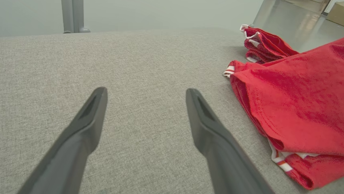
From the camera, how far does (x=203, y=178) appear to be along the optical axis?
0.618 ft

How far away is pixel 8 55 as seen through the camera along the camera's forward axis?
23.7 cm

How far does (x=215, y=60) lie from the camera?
374 mm

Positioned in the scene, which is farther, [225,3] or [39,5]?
[225,3]

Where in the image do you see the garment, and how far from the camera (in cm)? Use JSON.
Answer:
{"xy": [317, 110], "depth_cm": 26.6}

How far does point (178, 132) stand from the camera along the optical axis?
0.711 ft

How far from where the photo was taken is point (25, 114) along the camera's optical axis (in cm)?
17.5

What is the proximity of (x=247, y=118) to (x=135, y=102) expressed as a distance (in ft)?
0.478

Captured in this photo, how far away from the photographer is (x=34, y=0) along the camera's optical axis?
0.505 metres

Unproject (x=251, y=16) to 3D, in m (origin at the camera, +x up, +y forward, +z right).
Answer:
(0.474, 1.189, 0.459)

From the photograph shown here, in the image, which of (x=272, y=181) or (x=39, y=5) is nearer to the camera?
(x=272, y=181)

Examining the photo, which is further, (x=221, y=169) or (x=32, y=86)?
(x=32, y=86)

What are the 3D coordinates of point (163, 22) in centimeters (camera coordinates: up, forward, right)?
(32.9, 84.5, -3.7)

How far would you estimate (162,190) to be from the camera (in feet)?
0.549

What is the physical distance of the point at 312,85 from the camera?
0.899ft

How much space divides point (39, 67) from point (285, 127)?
315 millimetres

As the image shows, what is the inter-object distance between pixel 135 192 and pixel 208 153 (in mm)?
104

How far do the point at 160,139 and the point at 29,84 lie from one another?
6.46 inches
